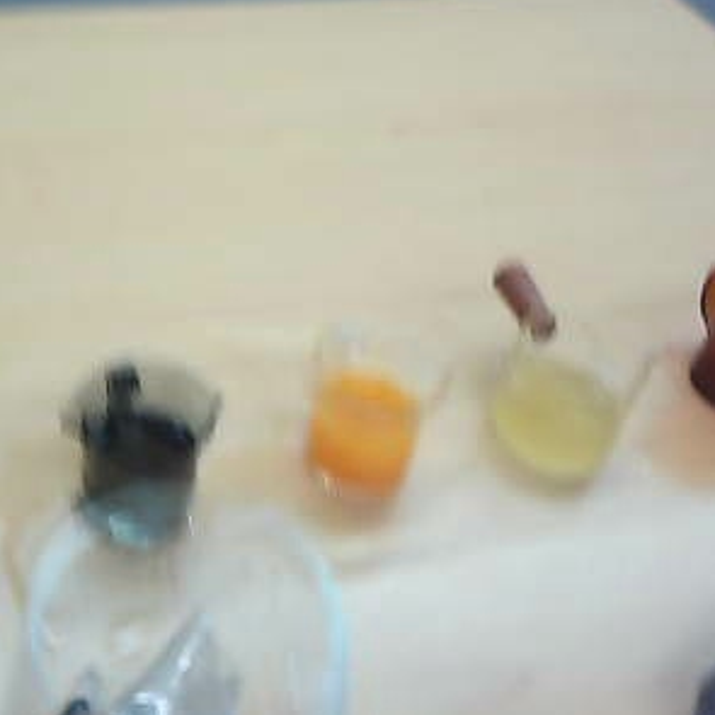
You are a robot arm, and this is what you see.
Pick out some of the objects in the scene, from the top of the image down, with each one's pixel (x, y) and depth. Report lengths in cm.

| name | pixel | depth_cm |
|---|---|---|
| cup of orange liquid | [372, 393] | 50.9 |
| cup of yellow liquid | [561, 398] | 51.9 |
| dark glass cup | [141, 430] | 46.3 |

